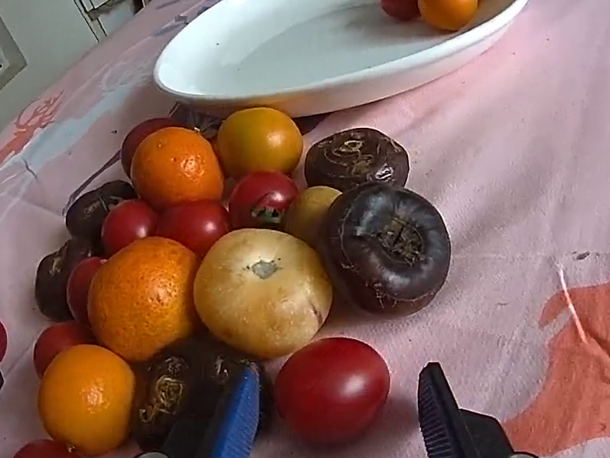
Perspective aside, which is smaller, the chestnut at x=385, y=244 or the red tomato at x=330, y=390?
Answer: The red tomato
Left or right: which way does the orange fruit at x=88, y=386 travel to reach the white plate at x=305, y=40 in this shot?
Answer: Right
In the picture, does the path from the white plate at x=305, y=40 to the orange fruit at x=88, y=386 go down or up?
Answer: Down
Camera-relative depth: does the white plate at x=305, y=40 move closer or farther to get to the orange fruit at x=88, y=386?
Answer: Closer
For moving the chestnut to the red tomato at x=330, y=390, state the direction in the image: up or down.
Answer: Down
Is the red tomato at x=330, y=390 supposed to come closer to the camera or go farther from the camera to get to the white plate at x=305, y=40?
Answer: Farther
